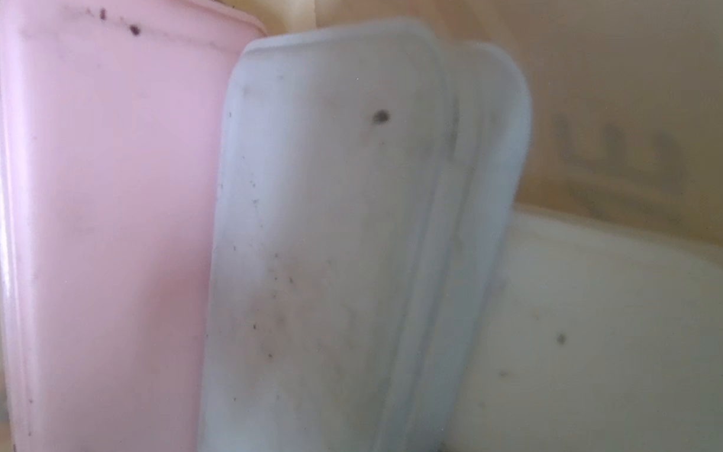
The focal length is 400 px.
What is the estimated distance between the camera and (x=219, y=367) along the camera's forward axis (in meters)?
0.136

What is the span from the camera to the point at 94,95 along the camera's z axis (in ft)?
0.311

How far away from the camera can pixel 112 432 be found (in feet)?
0.390

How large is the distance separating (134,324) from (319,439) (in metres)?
0.069

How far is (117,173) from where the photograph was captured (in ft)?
0.340

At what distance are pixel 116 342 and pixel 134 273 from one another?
2.2 cm

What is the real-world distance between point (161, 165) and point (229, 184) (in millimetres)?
22

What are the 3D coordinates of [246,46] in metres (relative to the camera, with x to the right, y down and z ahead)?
(-0.036, -0.052, 0.122)

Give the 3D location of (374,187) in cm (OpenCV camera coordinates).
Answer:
(0.2, -0.7, 8.5)

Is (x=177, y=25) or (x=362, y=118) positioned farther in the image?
(x=177, y=25)

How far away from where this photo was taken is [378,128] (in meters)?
0.084

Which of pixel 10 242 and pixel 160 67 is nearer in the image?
pixel 10 242

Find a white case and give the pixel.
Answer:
(607, 362)

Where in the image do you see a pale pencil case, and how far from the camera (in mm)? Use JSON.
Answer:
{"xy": [330, 238], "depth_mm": 94}

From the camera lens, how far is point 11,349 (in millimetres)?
92

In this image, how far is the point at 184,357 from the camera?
138 millimetres

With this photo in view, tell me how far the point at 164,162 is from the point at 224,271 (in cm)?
3.9

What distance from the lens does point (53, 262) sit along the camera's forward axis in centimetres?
9.4

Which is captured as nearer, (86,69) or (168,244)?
(86,69)

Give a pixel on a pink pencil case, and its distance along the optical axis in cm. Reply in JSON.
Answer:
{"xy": [103, 208], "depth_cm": 10.2}
